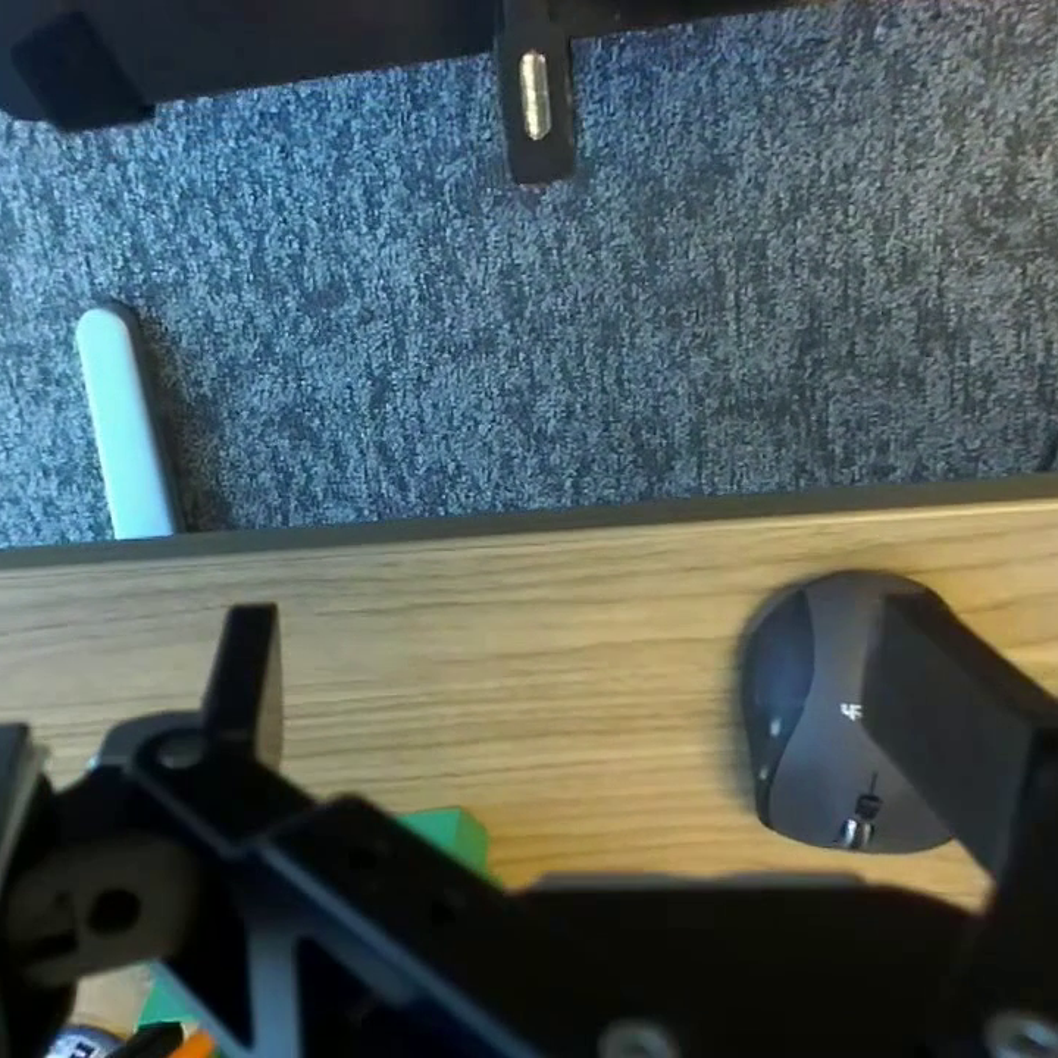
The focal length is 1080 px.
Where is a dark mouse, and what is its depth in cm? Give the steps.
Pixel: (838, 803)
Edge pixels: (826, 576), (852, 849)
Size in pixels = sqrt((852 - 826)**2 + (849 - 576)**2) = 274 px
Real size ~ 8.3 cm
Depth = focal length * real size / size in pixels = 1080 * 8.3 / 274 = 32.7 cm
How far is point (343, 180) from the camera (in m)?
1.062
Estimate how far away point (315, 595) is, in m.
0.378
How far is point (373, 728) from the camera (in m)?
0.395
